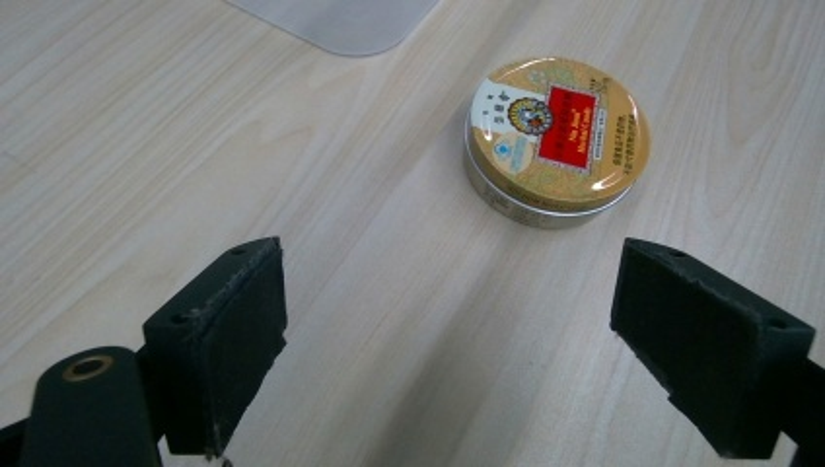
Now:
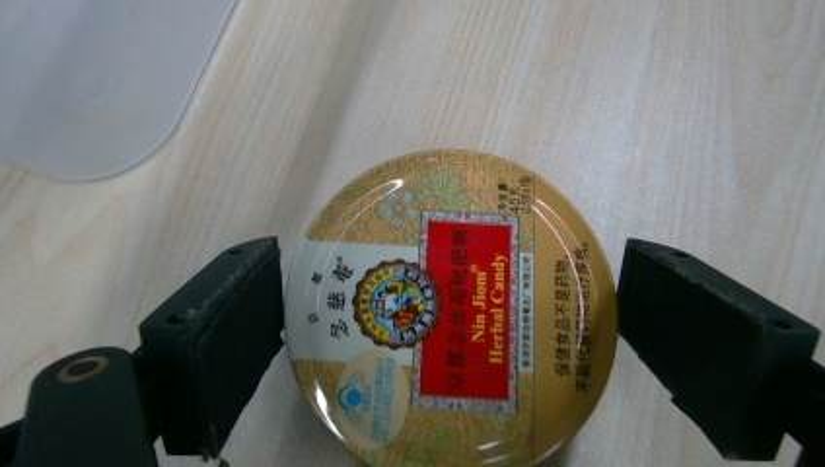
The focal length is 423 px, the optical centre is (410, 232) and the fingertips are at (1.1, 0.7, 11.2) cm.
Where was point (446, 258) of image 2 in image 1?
[559, 103]
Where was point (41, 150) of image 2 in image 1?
[323, 37]
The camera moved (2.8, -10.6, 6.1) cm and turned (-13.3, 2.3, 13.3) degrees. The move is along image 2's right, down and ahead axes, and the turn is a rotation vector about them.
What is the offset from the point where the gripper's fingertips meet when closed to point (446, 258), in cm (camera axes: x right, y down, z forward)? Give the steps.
Match in image 1: (559, 103)
Lens distortion: small
Without the rotation = (559, 103) rotated by (13.3, -2.3, -13.3) degrees = (507, -45)
Parallax in y = -45 - 258 = -303 px
Pixels from centre = -45 - 232 = -277 px
Depth = (focal length · move down - pixels from centre · move ahead) / parallax = (423 · (-10.6) - (-277) · 6.1) / (-303) = (-4483.8 - (-1689.7)) / (-303) = -2794.1 / (-303) = 9.2 cm
Right of the camera = (x - centre x) · depth / focal length = (446 - 410) · 9.2 / 423 = 0.8 cm
Down from the camera = (y - centre y) · depth / focal length = (258 - 232) · 9.2 / 423 = 0.6 cm
From the fingertips = (right, down, depth) - fingertips = (0.8, 0.6, 9.2) - (1.1, 0.7, 11.2) = (-0.3, -0.1, -2.0) cm
Between the fingers? yes
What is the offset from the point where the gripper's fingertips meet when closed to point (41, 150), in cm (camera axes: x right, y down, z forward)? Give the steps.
Match in image 1: (323, 37)
Lens distortion: small
Without the rotation = (323, 37) rotated by (13.3, -2.3, -13.3) degrees = (229, -68)
Parallax in y = -68 - 150 = -218 px
Pixels from centre = -68 - 232 = -300 px
Depth = (focal length · move down - pixels from centre · move ahead) / parallax = (423 · (-10.6) - (-300) · 6.1) / (-218) = (-4483.8 - (-1830)) / (-218) = -2653.8 / (-218) = 12.2 cm
Right of the camera ≈ -10.8 cm
Down from the camera ≈ -2.4 cm
From the fingertips = (right, down, depth) - fingertips = (-10.8, -2.4, 12.2) - (1.1, 0.7, 11.2) = (-11.9, -3.1, 1.0) cm
Between the fingers? no
